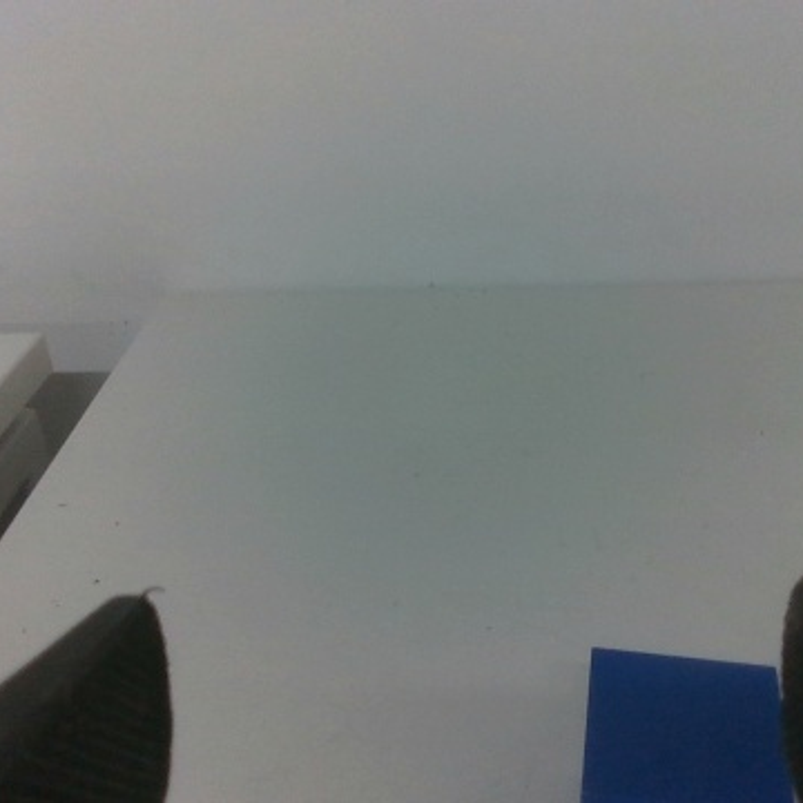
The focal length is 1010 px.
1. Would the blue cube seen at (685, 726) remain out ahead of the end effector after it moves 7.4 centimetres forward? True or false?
true
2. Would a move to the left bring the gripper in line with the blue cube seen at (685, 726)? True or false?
false
